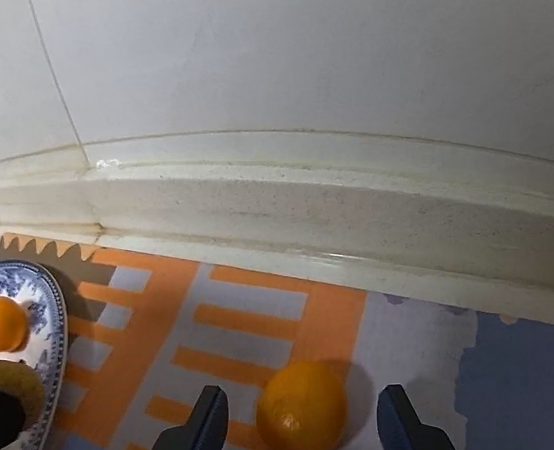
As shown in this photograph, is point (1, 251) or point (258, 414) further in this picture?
point (1, 251)

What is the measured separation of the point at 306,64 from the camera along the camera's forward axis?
155 millimetres

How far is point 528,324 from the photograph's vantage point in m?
0.137

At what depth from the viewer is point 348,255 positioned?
19.2cm

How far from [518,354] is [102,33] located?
0.252 meters

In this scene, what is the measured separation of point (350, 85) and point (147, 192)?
0.131 meters

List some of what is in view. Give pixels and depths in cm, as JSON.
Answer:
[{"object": "loose orange", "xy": [303, 411], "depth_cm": 10.9}]

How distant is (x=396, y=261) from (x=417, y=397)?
7.4cm

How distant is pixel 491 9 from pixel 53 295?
0.250m

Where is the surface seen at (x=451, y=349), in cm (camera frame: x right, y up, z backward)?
(7.1, -4.9, -13.7)

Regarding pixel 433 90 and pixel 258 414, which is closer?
pixel 258 414

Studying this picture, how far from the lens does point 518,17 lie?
0.108m

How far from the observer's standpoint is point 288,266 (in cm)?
19.1

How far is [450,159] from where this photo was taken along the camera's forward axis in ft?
0.512

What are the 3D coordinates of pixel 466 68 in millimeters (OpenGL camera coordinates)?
(73, 66, -131)

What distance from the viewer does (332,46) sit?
146 mm

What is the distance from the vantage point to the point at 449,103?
0.469 ft

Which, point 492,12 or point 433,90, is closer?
point 492,12
